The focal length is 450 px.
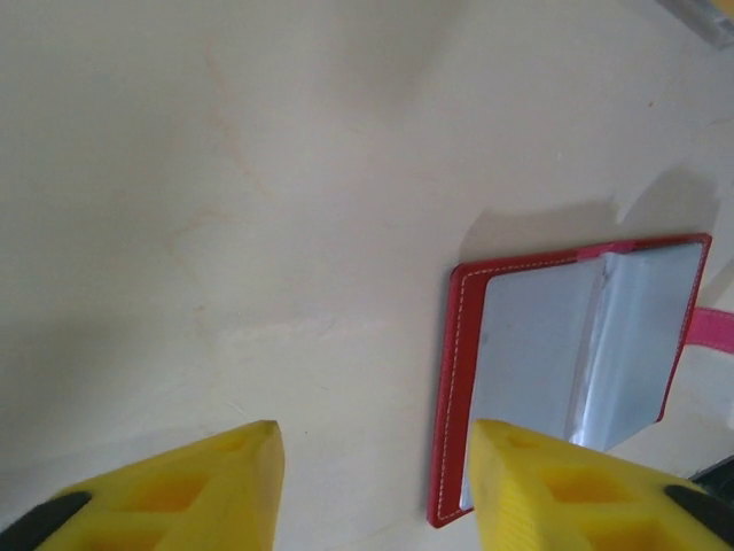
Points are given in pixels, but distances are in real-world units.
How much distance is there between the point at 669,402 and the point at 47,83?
12.19 inches

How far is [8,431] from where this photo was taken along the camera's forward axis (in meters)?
0.095

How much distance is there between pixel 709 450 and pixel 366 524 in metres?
0.284

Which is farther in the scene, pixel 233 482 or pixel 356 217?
pixel 356 217

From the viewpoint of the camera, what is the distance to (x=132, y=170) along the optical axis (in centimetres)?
9.3

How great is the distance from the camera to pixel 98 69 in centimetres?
8.6

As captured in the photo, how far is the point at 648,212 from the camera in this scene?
0.191 m

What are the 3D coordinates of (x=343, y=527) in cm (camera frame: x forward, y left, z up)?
(15.4, 0.8, -8.7)

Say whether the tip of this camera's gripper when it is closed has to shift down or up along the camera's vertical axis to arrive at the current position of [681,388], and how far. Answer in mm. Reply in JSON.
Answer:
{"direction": "down", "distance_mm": 31}

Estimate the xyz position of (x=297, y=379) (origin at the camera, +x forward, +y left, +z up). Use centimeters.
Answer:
(12.8, 2.0, -3.0)

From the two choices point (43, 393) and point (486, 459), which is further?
point (43, 393)

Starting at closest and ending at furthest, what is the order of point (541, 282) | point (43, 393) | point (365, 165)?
point (43, 393) < point (365, 165) < point (541, 282)

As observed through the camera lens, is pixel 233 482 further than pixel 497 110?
No

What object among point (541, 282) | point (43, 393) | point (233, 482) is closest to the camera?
point (233, 482)

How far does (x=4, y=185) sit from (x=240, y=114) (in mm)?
47

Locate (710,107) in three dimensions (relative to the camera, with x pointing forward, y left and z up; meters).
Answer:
(0.192, -0.147, 0.072)

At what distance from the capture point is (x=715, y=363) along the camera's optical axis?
0.896 ft

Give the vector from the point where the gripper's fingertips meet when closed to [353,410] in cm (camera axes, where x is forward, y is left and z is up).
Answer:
(4.7, 0.6, -0.7)

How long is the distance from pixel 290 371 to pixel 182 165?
0.199 feet

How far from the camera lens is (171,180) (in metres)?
0.097

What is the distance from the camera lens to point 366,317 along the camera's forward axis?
133 millimetres

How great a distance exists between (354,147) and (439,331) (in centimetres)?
6.7

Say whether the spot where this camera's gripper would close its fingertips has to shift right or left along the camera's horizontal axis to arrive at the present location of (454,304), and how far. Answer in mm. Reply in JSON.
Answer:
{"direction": "right", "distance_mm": 26}

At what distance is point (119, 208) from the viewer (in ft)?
0.308

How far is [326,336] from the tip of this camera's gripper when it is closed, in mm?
41

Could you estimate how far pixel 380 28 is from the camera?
0.363ft

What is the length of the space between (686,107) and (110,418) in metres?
0.231
